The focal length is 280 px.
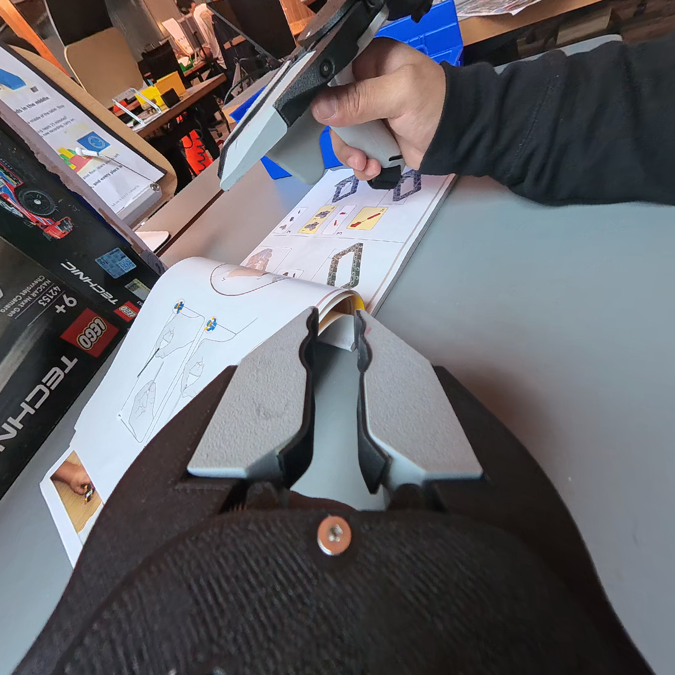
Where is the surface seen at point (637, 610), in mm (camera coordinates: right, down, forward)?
(109, 100, 103)

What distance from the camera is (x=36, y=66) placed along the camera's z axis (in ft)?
1.23

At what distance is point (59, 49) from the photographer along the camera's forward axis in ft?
14.03

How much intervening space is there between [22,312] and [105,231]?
103mm

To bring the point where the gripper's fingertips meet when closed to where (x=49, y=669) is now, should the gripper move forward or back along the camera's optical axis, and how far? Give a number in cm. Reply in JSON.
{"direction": "back", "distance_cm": 11.3}

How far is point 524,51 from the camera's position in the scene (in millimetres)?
460

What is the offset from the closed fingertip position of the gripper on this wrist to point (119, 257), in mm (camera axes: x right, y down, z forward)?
(-232, -70, 148)

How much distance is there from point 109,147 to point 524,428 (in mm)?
592

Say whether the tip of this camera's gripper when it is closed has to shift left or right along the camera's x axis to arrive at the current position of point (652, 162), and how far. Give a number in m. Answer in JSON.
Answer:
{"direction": "right", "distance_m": 0.206}

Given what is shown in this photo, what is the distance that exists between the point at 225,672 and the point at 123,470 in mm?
227

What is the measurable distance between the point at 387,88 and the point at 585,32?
1.775ft

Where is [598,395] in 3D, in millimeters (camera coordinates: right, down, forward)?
(135, 30, 147)

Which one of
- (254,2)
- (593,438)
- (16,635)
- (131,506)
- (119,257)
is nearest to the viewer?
(131,506)

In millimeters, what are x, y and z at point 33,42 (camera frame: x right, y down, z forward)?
(-4282, -4148, 3985)

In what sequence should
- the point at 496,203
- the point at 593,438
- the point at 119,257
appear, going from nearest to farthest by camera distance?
1. the point at 593,438
2. the point at 496,203
3. the point at 119,257

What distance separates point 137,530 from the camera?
0.177ft

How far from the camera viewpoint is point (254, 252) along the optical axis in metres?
0.35

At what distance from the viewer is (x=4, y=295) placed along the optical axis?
9.75 inches

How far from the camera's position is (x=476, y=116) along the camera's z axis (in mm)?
206

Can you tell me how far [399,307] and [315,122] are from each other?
0.482ft

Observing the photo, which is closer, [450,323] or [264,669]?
[264,669]

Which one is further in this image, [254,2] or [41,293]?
[254,2]

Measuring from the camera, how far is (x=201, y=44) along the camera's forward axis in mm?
3901

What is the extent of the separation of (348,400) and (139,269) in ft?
0.95

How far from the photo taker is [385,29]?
0.43 m

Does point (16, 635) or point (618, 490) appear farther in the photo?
point (16, 635)

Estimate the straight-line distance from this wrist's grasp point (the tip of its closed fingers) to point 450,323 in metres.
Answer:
0.09
